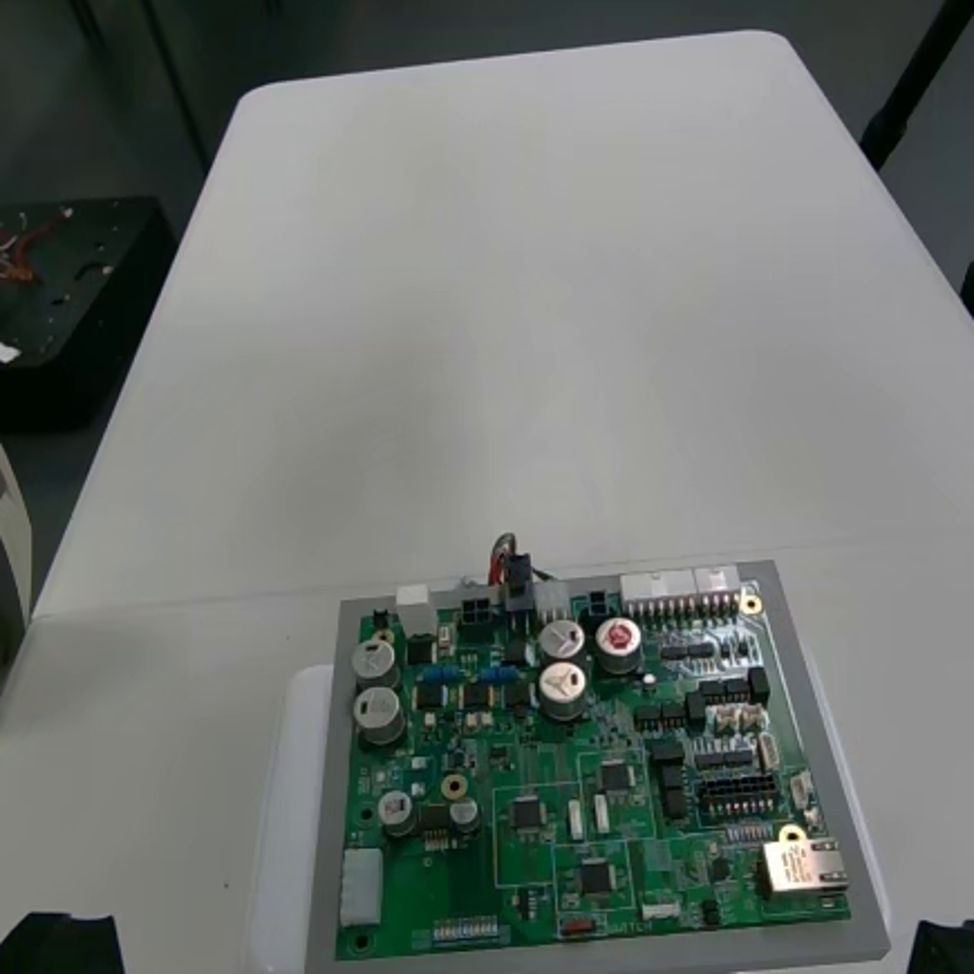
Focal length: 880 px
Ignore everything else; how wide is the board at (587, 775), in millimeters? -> 170 millimeters
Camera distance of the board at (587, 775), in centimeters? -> 32.5 centimeters
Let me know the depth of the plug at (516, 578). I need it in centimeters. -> 36.8 centimeters
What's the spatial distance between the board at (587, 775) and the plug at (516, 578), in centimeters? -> 8.7 centimeters
